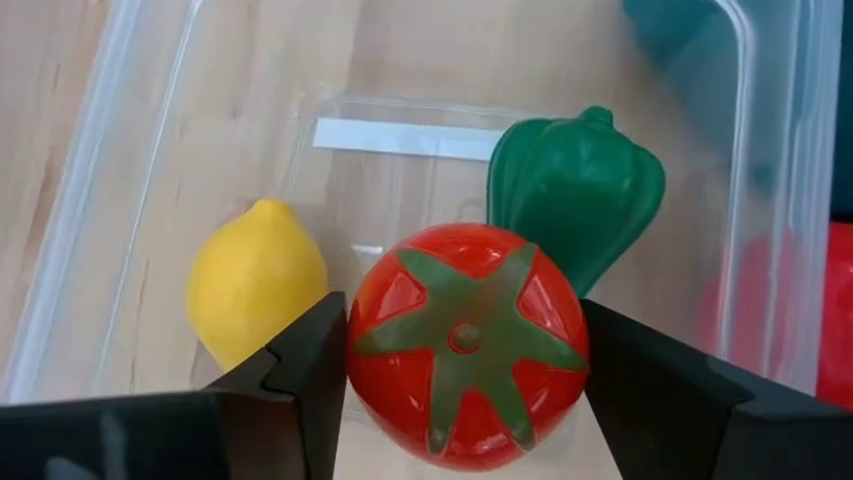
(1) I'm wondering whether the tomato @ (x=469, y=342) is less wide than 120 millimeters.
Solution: Yep
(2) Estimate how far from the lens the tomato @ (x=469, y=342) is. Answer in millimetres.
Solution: About 82 millimeters
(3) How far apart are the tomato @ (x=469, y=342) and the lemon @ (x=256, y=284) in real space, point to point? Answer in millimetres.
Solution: About 76 millimeters
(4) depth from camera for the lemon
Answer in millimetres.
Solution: About 130 millimeters
